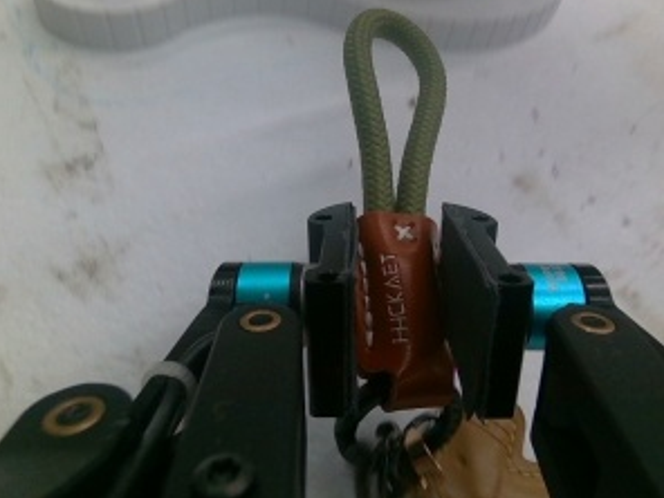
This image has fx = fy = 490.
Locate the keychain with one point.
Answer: (395,310)
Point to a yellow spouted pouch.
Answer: Yellow spouted pouch not found
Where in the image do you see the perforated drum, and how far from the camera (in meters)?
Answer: Not found
